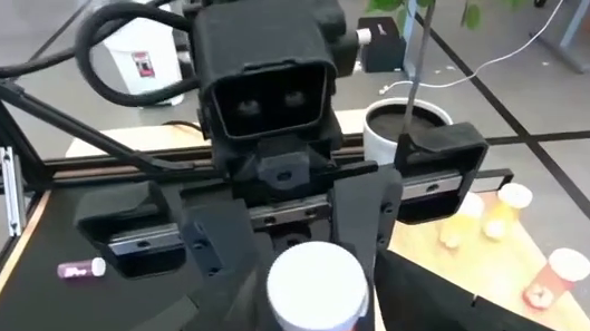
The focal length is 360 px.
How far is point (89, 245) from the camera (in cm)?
58.9
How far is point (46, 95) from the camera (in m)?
2.583
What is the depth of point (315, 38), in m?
0.131
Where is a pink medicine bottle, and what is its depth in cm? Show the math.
Position in the image: (318, 290)
Opposite edges: (283, 328), (367, 298)
Apparent span = sqrt((367 - 283)^2 + (328 - 298)^2) = 89 px
Physical span ≈ 2.4 cm
Depth = focal length * physical span / apparent span = 360 * 2.4 / 89 = 9.7 cm
